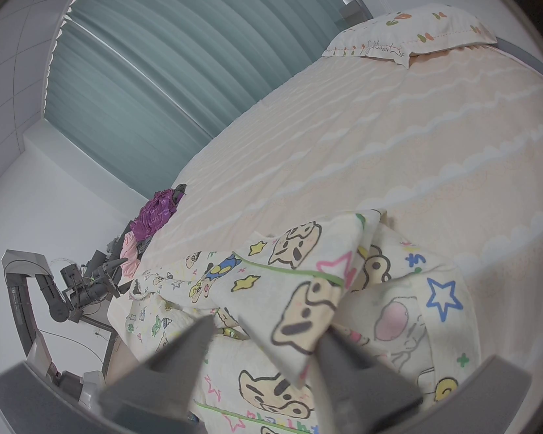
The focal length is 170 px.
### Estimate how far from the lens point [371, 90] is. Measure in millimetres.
approx. 259 millimetres

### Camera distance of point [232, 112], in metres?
approx. 1.392 metres

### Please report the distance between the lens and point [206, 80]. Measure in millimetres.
approx. 1165 millimetres

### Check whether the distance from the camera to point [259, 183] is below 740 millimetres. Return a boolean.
true

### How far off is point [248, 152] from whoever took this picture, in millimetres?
approx. 446 millimetres

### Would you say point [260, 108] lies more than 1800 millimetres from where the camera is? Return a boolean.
false

